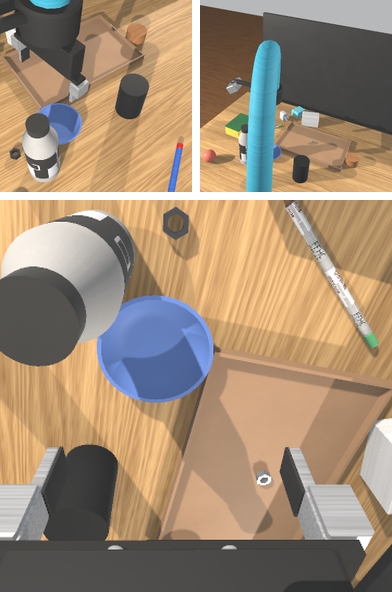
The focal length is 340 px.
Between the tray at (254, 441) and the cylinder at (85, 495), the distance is 6.1 inches.
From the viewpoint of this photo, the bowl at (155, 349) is 10.3 inches away.
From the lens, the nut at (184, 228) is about 8.5 inches away.
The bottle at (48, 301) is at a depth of 4.1 inches.
